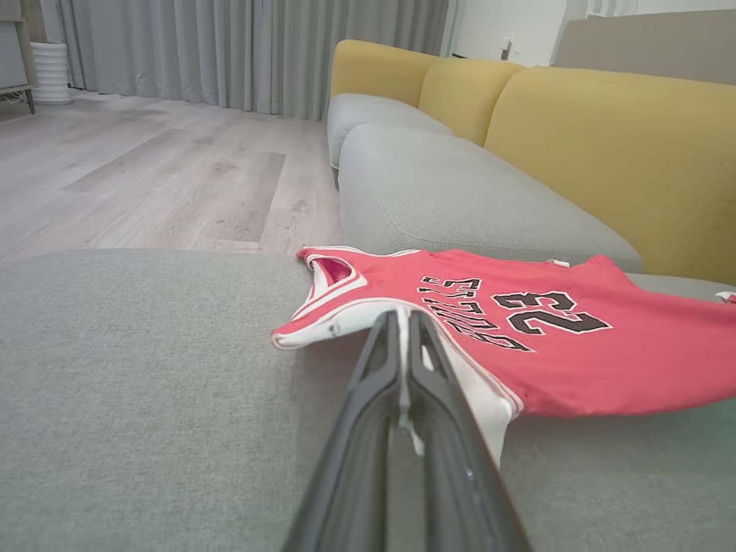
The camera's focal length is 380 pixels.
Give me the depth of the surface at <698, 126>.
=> 0.674 m
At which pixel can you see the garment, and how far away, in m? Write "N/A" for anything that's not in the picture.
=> <563, 346>, 0.276 m
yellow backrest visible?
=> yes
